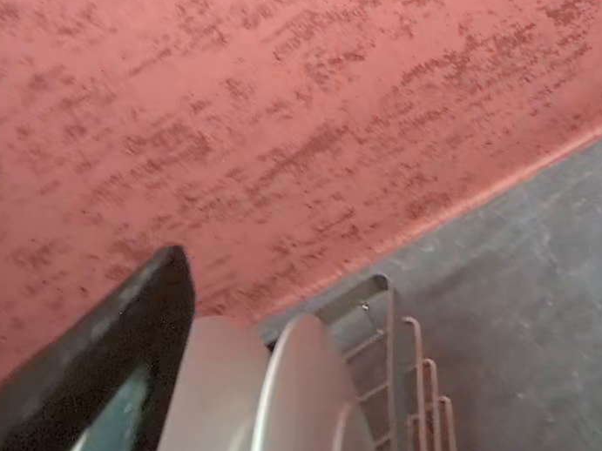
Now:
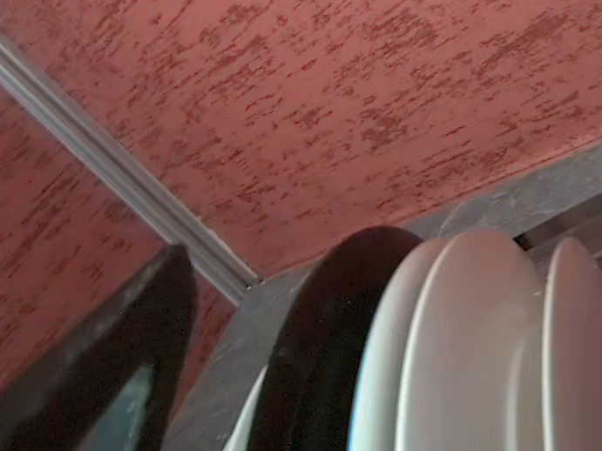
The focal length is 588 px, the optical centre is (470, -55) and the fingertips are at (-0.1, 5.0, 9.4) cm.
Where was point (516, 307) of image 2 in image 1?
[240, 398]
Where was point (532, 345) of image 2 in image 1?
[249, 434]
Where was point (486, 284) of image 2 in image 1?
[217, 368]
